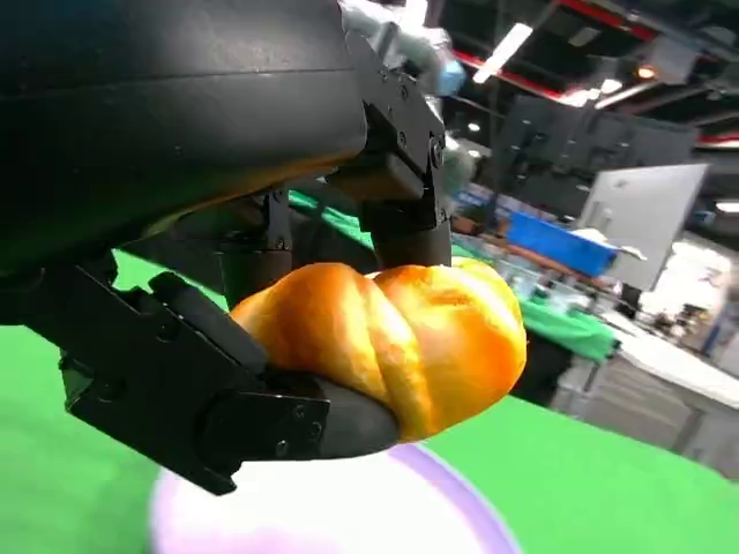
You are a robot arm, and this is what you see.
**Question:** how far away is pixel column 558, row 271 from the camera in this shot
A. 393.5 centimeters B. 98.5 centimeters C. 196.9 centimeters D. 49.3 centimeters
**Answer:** B. 98.5 centimeters

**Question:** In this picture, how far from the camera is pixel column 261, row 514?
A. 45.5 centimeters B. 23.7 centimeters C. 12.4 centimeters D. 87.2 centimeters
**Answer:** B. 23.7 centimeters

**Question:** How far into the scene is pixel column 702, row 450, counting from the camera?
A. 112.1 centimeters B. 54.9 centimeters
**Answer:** A. 112.1 centimeters

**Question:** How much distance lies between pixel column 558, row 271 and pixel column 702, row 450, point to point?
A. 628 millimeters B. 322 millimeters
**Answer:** A. 628 millimeters

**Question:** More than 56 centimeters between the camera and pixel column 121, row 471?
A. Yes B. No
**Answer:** B. No

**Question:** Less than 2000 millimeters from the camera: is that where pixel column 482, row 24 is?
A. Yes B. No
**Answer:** B. No

